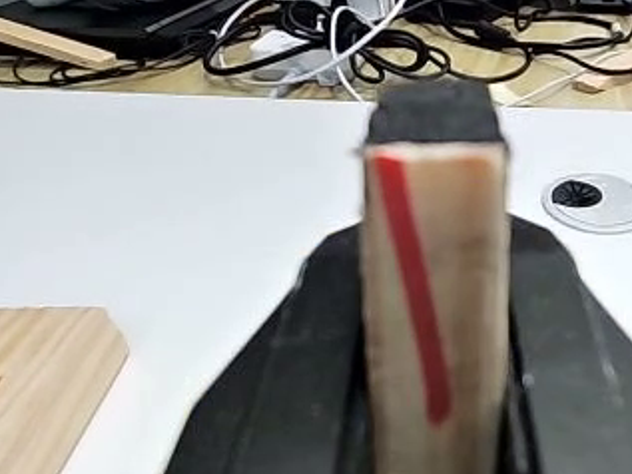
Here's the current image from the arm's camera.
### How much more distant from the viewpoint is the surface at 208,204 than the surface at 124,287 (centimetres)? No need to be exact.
By about 5 cm.

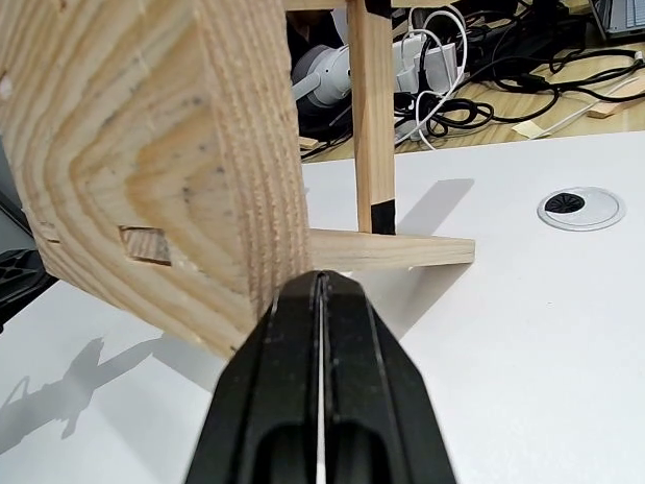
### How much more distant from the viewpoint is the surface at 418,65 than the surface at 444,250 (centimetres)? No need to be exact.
By about 28 cm.

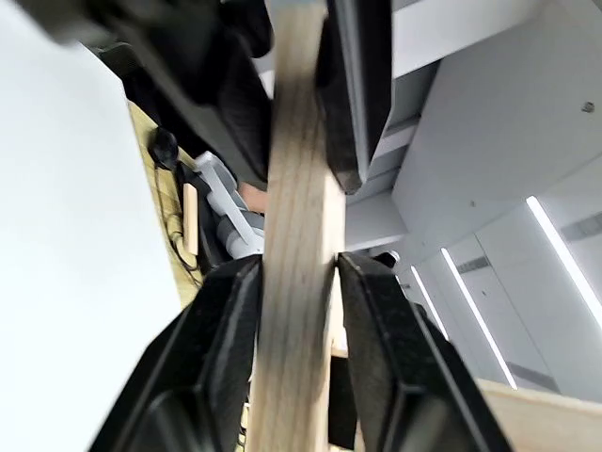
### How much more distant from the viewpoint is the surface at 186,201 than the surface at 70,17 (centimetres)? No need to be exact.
By about 45 cm.

